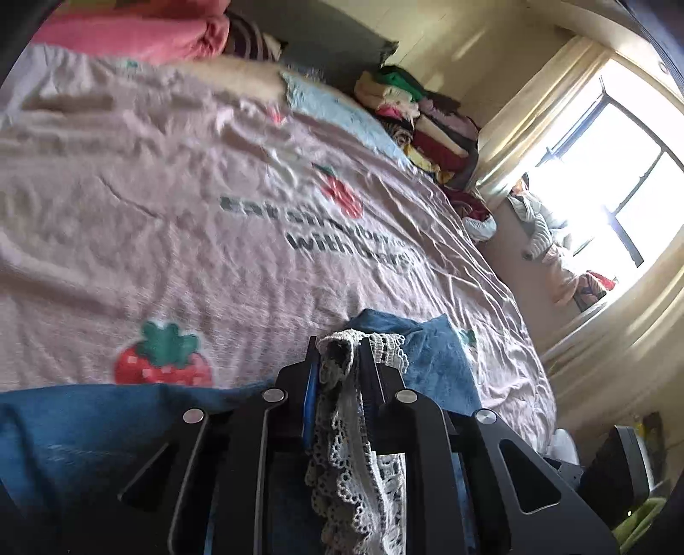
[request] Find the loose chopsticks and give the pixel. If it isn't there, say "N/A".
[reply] N/A
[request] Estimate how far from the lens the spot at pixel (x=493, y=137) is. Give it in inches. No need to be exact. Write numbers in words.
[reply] Sixty inches.
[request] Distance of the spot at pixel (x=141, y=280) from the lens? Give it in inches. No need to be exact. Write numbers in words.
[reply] Five inches.
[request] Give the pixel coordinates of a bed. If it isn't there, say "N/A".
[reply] (x=179, y=222)
